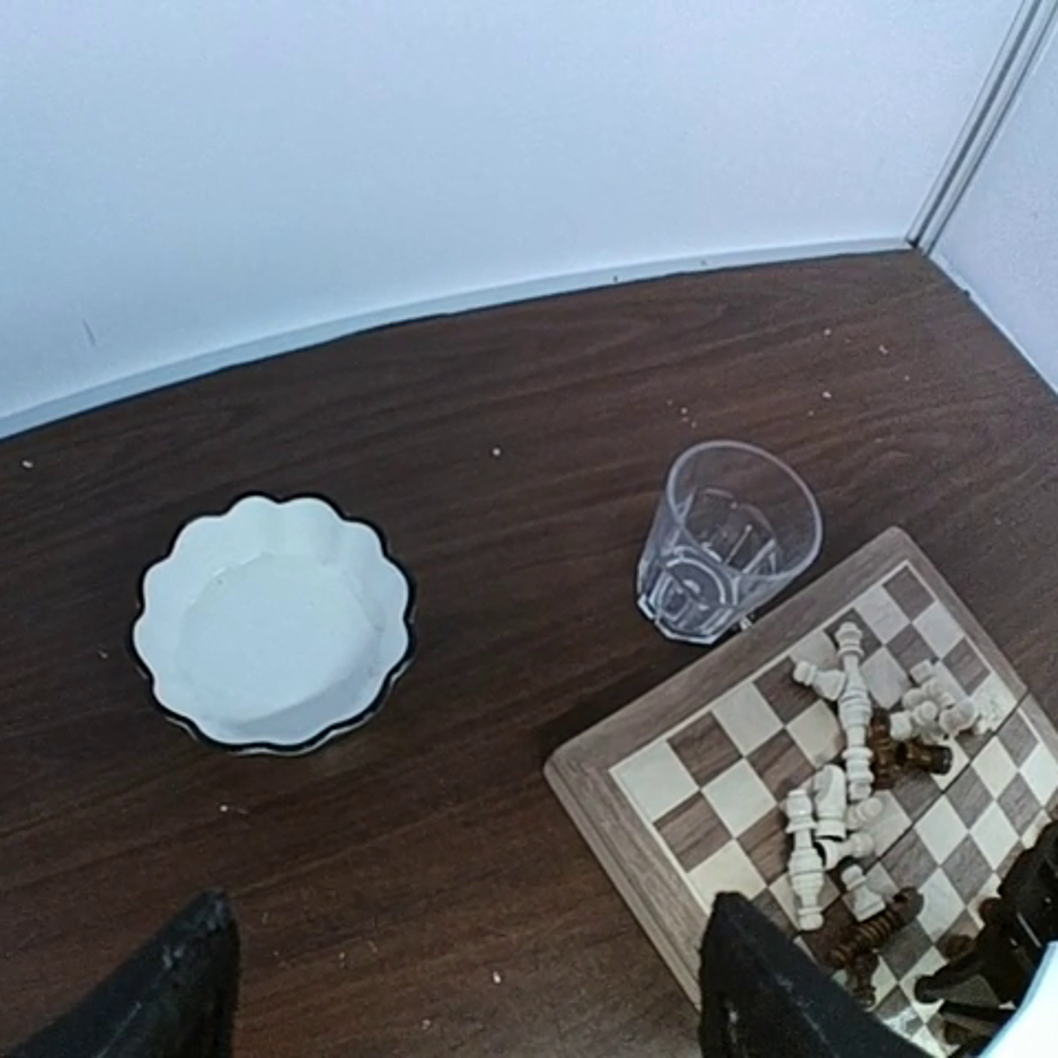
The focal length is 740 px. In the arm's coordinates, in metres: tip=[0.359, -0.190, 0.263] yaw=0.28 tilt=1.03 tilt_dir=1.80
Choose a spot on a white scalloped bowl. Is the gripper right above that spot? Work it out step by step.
White scalloped bowl: pixel (270, 624)
Going straight down, the gripper lands at: (422, 978)
Error right in the image ≈ -0.086 m
Error up in the image ≈ 0.171 m
Image right, in the arm's axes = (cos(yaw), sin(yaw)) = (cos(0.28), sin(0.28)) = (0.961, 0.276)
Image up, in the arm's axes = (-sin(yaw), cos(yaw)) = (-0.276, 0.961)
Move = error right × image right + error up × image up = -0.086 × (0.961, 0.276) + 0.171 × (-0.276, 0.961) = (-0.130, 0.141) m
New position = tip + move = (0.359, -0.190) + (-0.130, 0.141) = (0.229, -0.049) m
Distance to move = √((-0.130)² + 0.141²) = 0.192 m
Lined up (within 0.02 m)? 0.192 ≥ 0.02, so no
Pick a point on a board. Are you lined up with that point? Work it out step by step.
Board: pixel (596, 783)
Going straight down, the gripper lands at: (422, 978)
Error right in the image ≈ 0.078 m
Error up in the image ≈ 0.091 m
Image right, in the arm's axes = (cos(yaw), sin(yaw)) = (cos(0.28), sin(0.28)) = (0.961, 0.276)
Image up, in the arm's axes = (-sin(yaw), cos(yaw)) = (-0.276, 0.961)
Move = error right × image right + error up × image up = 0.078 × (0.961, 0.276) + 0.091 × (-0.276, 0.961) = (0.050, 0.109) m
New position = tip + move = (0.359, -0.190) + (0.050, 0.109) = (0.409, -0.081) m
Distance to move = √(0.050² + 0.109²) = 0.120 m
Lined up (within 0.02 m)? 0.120 ≥ 0.02, so no
